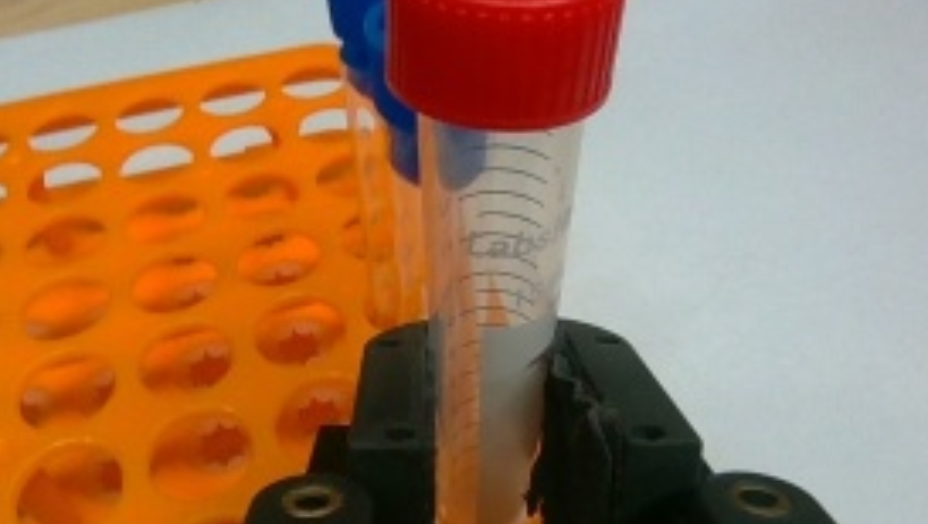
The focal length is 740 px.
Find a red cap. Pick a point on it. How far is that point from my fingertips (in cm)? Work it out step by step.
Where the fingertips would meet: pixel (484, 411), depth: about 11.4 cm
Red cap: pixel (504, 18), depth: about 5.8 cm
Ahead = object depth - fingertip depth = 5.8 - 11.4 = -5.6 cm
Right of the fingertips: about -0.3 cm
Down from the fingertips: about -3.4 cm
Straight-line distance = sqrt(ahead^2 + right^2 + down^2) = sqrt((-5.6)^2 + (-0.3)^2 + (-3.4)^2) = 6.6 cm
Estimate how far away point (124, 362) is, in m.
0.143
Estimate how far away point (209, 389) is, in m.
0.138
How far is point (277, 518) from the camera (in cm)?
6.7
